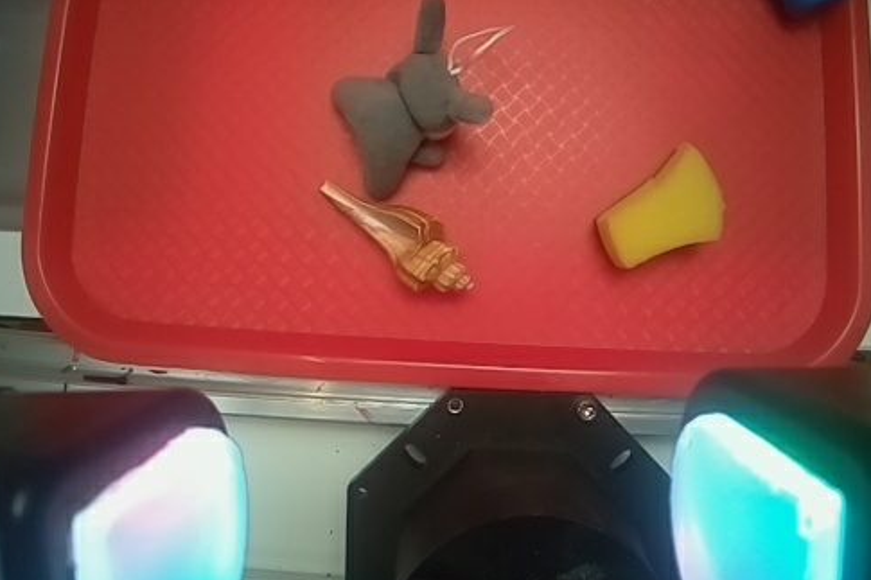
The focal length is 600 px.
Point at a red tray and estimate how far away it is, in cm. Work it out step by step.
Location: (94, 126)
Edge pixels: (46, 71), (870, 102)
Size in pixels = √((870 - 46)² + (102 - 71)²) = 825 px
Actual size ≈ 41.7 cm
Depth = focal length · actual size / size in pixels = 600 · 41.7 / 825 = 30.3 cm
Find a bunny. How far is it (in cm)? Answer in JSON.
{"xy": [406, 106], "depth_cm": 27.5}
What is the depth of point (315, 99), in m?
0.302
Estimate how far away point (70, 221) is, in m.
0.294
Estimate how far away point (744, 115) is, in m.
0.304
